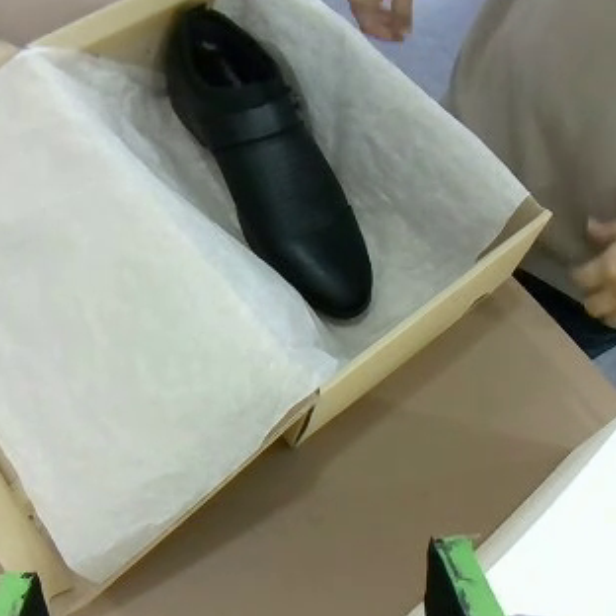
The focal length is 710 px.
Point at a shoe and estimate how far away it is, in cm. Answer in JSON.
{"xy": [233, 101], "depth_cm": 49.6}
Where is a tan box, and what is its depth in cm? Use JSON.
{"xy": [129, 30], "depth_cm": 52.8}
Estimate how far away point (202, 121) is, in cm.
51.6
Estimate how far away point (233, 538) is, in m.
0.46
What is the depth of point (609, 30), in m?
0.47
